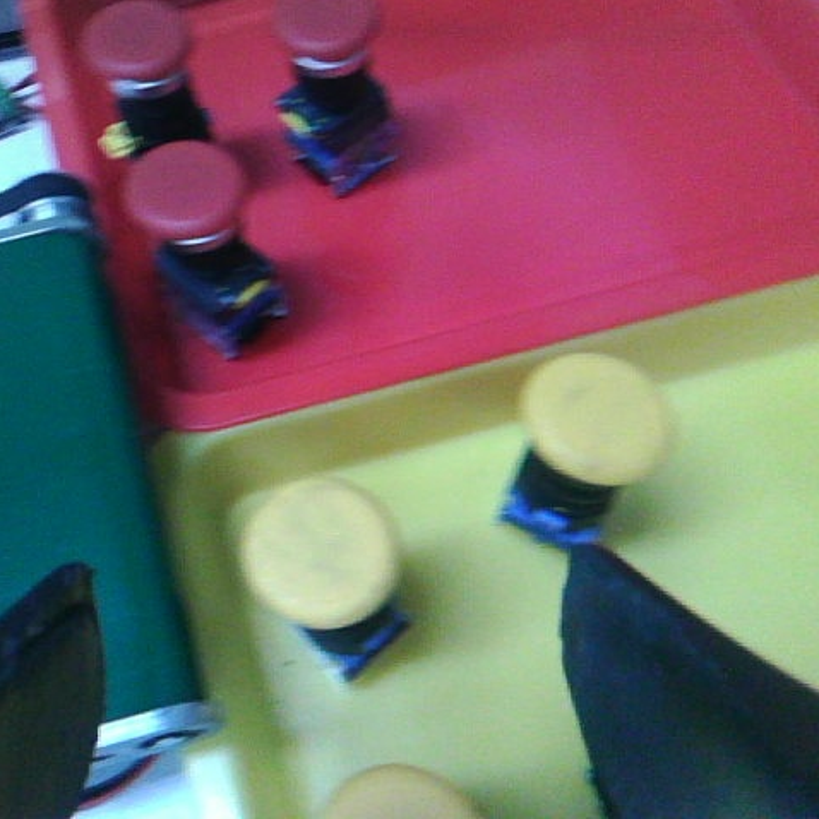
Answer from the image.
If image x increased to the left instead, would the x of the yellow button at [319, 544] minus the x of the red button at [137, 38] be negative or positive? negative
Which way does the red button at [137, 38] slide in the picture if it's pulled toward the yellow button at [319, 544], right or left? right
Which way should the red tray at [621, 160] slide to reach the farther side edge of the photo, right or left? left
